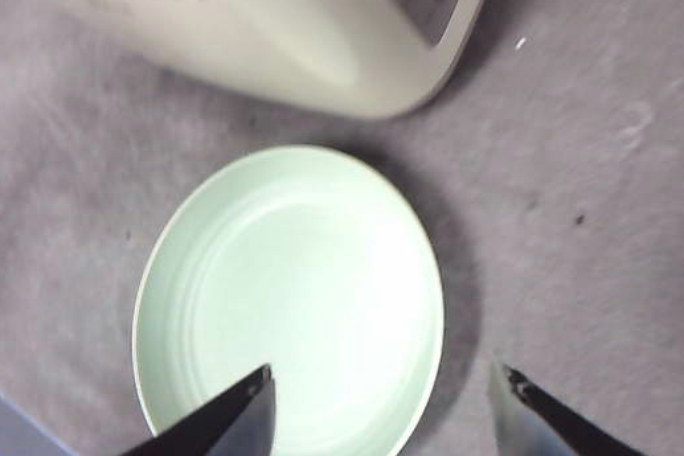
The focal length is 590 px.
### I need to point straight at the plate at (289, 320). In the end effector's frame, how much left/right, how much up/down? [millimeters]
It's 56 mm to the left and 84 mm down.

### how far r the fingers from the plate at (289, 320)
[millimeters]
About 222 mm straight-line.

